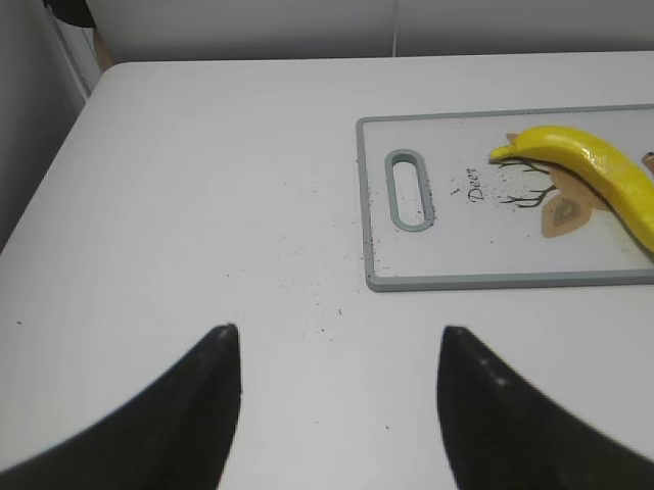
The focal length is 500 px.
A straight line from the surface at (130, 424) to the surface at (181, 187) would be 465 millimeters long.
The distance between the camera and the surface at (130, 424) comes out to 77 millimeters.
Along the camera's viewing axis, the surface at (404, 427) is 356 millimeters out.
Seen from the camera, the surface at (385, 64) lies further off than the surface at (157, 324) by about 220 millimeters.
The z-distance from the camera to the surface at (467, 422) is 98 millimeters.
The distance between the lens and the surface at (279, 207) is 495 millimeters.
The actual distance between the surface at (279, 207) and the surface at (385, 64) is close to 266 millimeters.
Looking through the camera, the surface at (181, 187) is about 519 millimeters away.
